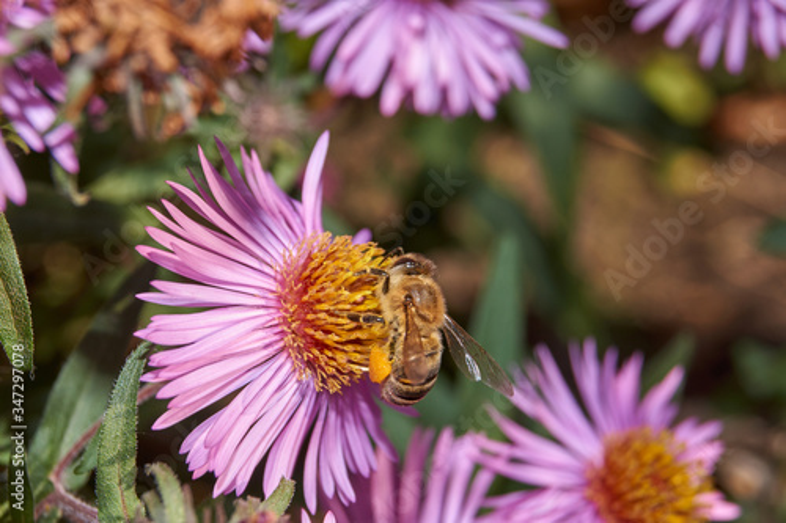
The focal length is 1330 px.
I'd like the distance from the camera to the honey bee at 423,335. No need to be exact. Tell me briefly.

Approximately 4 inches.

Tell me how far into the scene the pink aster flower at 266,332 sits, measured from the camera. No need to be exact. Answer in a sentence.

It's about 4 inches away.

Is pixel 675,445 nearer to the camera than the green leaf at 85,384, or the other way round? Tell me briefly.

The green leaf at 85,384.

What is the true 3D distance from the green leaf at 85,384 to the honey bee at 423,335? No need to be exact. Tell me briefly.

roughly 1 inch

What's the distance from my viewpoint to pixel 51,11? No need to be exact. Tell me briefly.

4 inches or so.

